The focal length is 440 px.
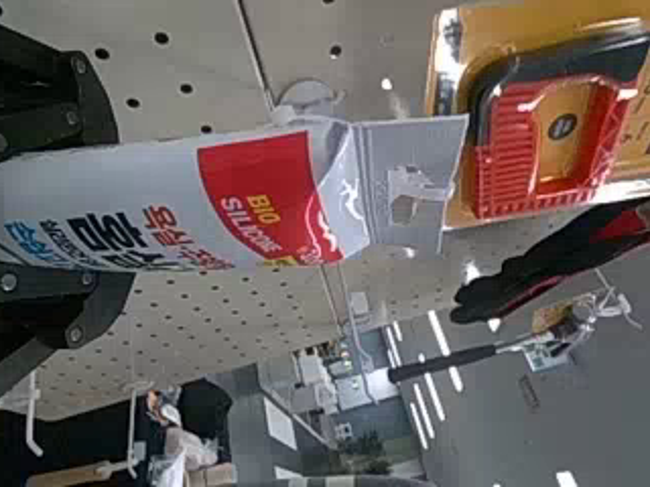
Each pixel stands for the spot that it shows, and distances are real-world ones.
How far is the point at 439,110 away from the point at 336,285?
290 millimetres

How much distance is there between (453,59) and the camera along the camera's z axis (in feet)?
0.57

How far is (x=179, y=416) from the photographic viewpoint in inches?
61.45

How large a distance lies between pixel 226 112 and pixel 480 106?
142 millimetres

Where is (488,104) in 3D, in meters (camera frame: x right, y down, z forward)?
(0.068, -0.058, 0.180)

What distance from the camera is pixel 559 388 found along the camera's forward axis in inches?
103.92

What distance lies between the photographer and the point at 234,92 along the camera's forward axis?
0.24m

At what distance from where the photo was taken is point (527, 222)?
0.44 meters

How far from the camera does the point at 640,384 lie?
1.96 m

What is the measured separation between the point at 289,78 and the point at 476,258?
1.047ft

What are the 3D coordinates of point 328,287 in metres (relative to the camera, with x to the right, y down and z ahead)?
(0.004, 0.045, 0.457)

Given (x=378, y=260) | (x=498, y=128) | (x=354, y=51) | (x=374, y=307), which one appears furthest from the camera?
(x=374, y=307)

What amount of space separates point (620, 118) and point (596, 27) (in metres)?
0.05

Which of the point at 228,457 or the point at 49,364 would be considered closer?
the point at 49,364

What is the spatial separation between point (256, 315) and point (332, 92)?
28.3 cm

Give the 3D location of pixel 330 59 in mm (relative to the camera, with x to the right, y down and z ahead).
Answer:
(3, -100, 240)

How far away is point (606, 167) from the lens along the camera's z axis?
219 mm

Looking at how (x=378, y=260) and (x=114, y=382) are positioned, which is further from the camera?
(x=114, y=382)

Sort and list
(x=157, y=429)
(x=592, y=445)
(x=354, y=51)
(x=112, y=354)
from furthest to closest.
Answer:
(x=592, y=445)
(x=157, y=429)
(x=112, y=354)
(x=354, y=51)

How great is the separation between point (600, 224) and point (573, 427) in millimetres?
2702

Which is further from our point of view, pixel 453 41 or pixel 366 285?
pixel 366 285

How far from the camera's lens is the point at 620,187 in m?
0.24

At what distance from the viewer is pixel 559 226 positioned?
462 millimetres
